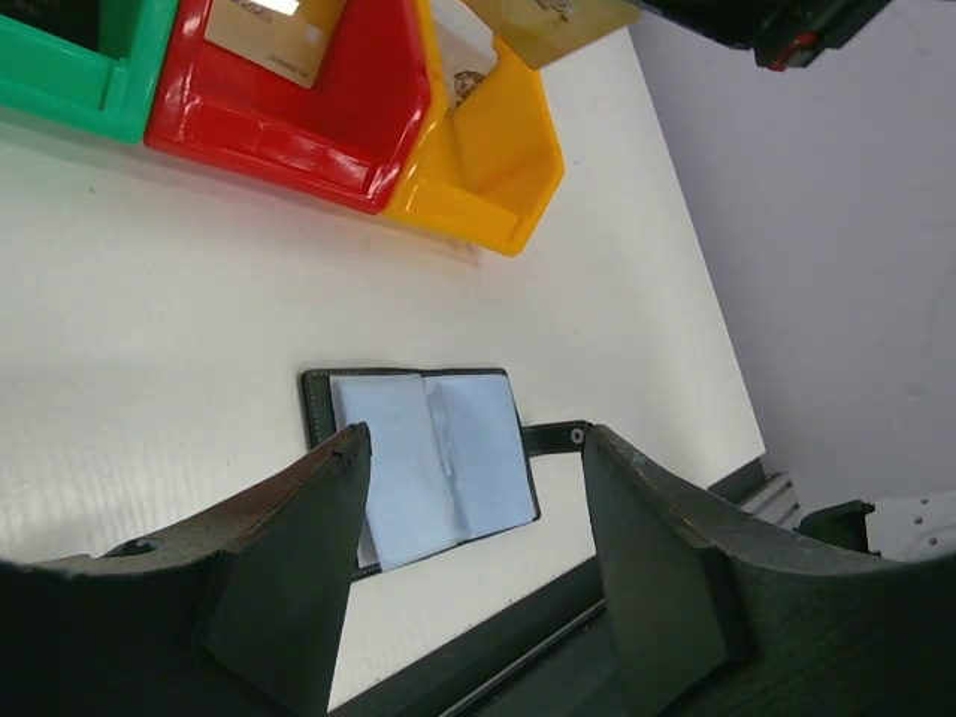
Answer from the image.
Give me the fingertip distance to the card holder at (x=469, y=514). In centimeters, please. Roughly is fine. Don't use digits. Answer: nineteen centimetres
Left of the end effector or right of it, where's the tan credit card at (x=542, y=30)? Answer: right
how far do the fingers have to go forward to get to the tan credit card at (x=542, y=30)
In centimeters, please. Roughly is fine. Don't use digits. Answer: nineteen centimetres
